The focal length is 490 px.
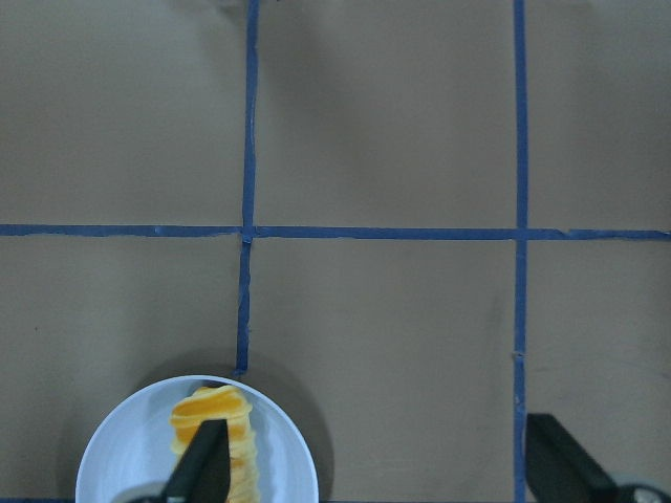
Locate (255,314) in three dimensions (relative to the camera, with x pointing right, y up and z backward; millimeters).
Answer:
(-72, -56, -429)

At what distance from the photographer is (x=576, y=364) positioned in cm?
42.9

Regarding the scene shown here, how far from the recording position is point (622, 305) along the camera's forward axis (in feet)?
1.412

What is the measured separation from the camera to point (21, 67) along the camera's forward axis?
1.429ft

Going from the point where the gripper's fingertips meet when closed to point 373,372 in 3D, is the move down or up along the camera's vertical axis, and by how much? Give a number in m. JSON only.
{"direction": "down", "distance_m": 0.049}

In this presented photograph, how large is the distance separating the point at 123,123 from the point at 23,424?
281 millimetres

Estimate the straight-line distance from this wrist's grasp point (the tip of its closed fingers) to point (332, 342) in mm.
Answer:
270

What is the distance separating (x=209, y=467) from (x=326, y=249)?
1.025 ft

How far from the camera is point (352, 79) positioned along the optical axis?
436mm

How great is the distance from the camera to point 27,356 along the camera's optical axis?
16.85 inches

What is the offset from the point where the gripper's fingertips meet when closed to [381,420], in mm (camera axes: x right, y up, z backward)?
(26, -91, -267)

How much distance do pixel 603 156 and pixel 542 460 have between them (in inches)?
14.91

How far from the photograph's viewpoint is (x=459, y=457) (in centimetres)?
42.6

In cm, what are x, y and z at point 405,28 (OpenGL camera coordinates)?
(6.1, 20.0, -43.8)

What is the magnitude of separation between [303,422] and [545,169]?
31.0 centimetres

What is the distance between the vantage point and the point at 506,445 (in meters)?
0.426

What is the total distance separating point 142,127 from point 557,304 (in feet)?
1.312

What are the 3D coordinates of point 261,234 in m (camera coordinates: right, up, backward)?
(-0.067, 0.015, -0.431)

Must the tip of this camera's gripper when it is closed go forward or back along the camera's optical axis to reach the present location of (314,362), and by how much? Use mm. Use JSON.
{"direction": "forward", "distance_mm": 268}

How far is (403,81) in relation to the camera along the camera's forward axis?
0.436 m

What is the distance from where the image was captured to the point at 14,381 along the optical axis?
0.427 metres

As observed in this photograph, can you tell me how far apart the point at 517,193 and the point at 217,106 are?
278 mm
